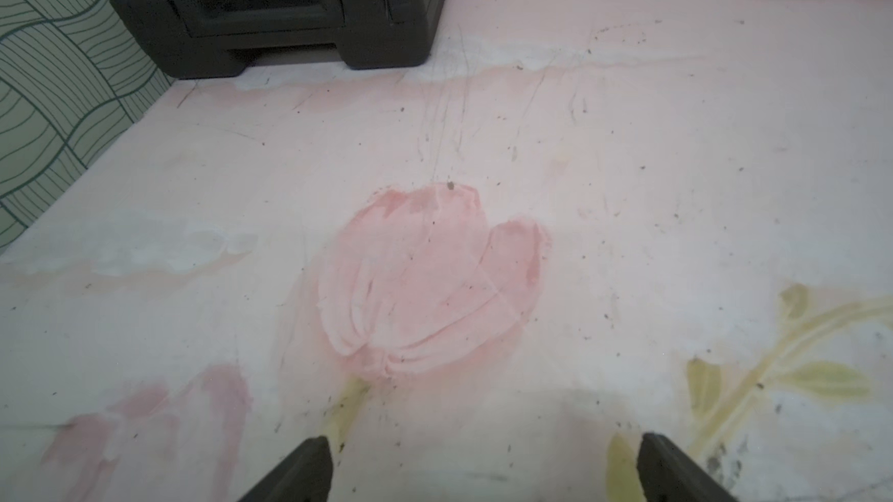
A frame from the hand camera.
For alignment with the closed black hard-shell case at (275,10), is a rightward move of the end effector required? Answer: nope
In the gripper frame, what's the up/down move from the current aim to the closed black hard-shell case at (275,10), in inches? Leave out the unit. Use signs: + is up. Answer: 5.0
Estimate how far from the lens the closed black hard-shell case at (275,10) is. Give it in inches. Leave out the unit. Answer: 10.0
